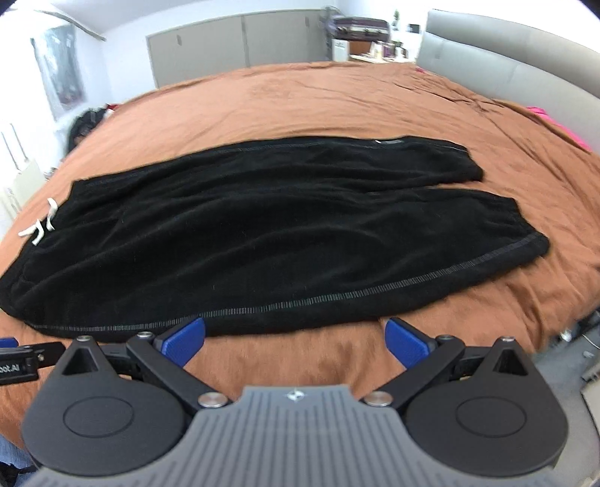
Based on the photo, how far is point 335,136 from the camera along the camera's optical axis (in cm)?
54.1

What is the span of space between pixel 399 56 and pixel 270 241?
2.318 meters

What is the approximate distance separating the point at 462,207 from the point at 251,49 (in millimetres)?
3481

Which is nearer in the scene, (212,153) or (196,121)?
(212,153)

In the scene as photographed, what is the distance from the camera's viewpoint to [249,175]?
0.434 meters

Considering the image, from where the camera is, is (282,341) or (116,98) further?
(116,98)

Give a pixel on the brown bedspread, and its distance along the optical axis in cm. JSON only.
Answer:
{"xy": [337, 100], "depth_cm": 75.6}

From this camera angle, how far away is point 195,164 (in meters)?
0.491

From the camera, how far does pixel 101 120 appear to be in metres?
1.885

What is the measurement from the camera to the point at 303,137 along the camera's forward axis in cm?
53.8

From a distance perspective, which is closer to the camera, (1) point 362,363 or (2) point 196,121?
(1) point 362,363

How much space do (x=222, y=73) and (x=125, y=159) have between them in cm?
96.8

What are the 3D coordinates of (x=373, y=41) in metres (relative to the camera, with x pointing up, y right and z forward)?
(1.860, 0.638, 1.862)

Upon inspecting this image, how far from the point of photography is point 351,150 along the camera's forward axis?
0.484m

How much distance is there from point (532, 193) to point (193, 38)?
3644 millimetres

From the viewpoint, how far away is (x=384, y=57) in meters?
1.734

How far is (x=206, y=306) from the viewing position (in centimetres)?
25.4

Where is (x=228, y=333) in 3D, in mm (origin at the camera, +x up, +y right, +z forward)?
(-71, -63, 235)
